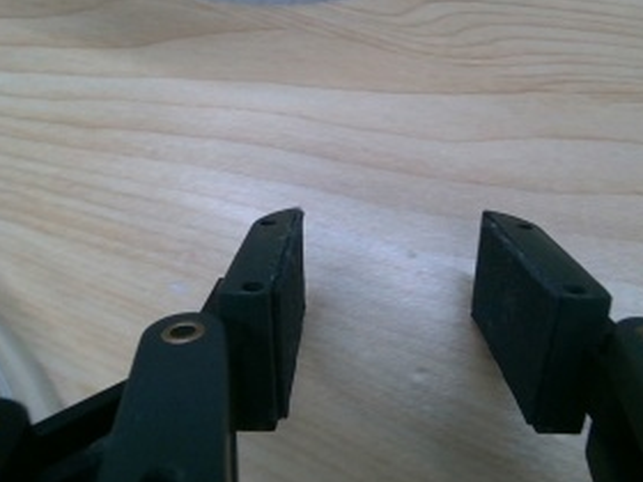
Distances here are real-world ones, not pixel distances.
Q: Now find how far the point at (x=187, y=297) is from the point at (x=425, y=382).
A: 2.2 inches
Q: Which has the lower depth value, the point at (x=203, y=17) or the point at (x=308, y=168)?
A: the point at (x=308, y=168)
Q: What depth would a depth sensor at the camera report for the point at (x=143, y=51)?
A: 6.1 inches
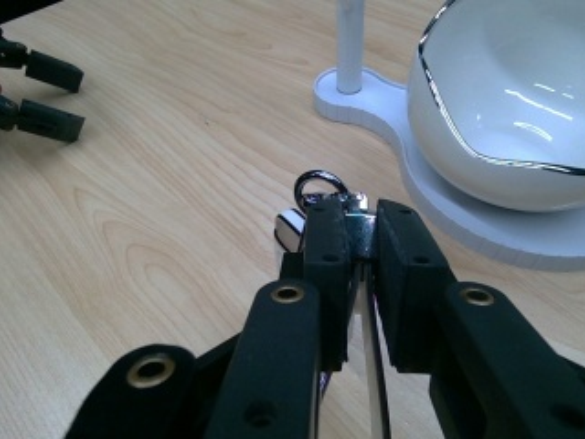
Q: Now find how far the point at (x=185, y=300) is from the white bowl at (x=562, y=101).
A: 10.2 inches
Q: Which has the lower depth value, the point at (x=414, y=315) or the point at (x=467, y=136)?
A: the point at (x=414, y=315)
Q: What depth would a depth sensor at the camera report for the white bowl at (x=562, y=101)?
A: 9.2 inches
